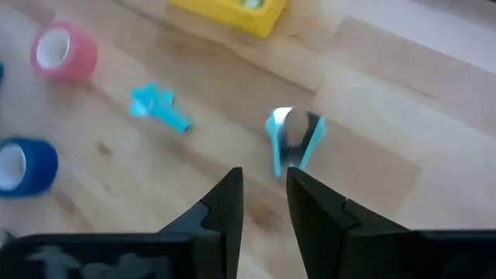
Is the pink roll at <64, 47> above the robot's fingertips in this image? Yes.
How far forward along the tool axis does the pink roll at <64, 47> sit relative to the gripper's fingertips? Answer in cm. 18.5 cm.
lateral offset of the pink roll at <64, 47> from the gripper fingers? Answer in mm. Left 204 mm.
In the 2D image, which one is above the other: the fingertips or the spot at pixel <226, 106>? The spot at pixel <226, 106>.
